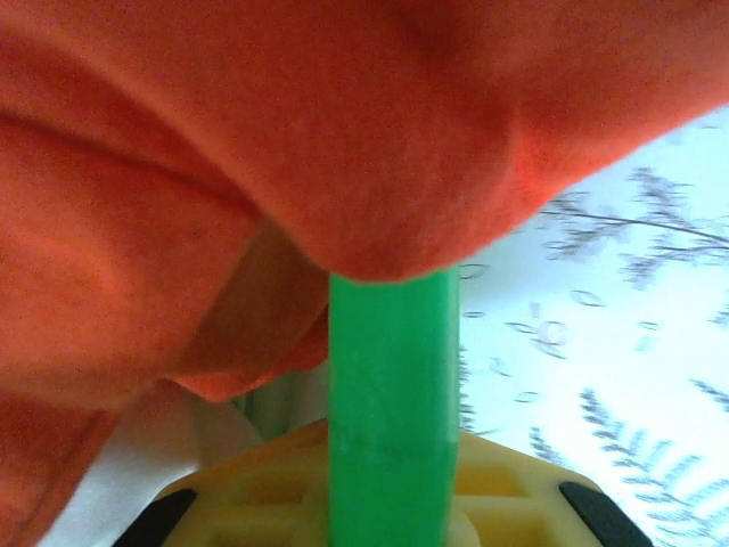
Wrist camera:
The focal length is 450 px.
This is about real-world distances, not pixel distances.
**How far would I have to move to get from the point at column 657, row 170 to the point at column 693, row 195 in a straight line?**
1.2 cm

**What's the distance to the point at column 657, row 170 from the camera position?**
12.6 cm

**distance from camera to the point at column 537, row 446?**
13.8 cm

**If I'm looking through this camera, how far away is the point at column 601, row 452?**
13.2 cm

